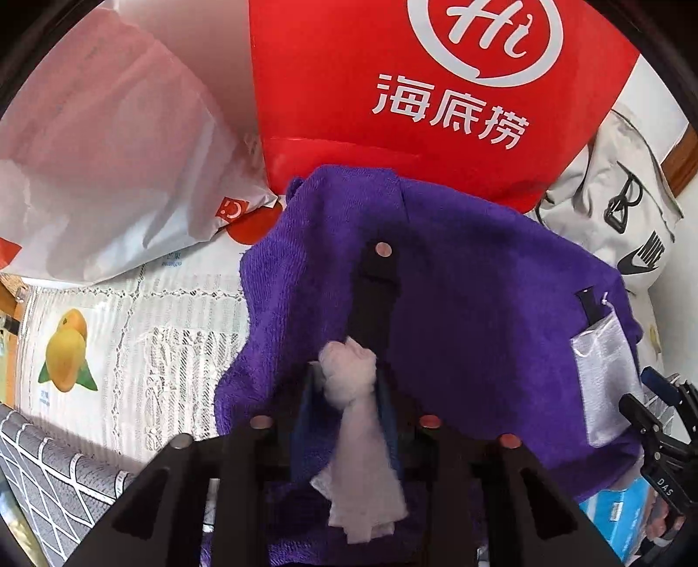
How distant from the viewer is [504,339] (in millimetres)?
159

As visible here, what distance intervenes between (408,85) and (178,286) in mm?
180

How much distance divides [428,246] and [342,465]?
0.14 m

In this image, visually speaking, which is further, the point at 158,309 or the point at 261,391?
the point at 158,309

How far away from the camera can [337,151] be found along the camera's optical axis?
0.489ft

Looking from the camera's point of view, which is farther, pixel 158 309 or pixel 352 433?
pixel 158 309

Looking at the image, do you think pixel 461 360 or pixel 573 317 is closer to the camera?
pixel 461 360

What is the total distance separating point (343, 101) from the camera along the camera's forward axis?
11.5cm

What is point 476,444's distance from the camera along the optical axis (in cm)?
7.0

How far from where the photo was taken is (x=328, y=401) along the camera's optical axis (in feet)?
0.37

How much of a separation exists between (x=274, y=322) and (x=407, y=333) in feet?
0.26

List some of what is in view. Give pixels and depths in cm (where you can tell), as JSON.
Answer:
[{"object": "pouch", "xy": [604, 375]}, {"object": "scrunched white cloth", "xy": [354, 419], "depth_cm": 10.6}, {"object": "white plastic bag", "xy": [109, 166]}]

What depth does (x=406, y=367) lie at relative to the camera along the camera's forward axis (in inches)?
5.66

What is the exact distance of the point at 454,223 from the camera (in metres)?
0.17

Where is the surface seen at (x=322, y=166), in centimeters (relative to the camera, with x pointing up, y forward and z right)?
(8.5, 15.2, -1.4)

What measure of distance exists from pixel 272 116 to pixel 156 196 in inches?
3.13

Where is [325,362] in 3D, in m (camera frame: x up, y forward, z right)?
(-0.026, 0.113, -0.008)

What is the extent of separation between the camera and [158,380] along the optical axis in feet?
0.41
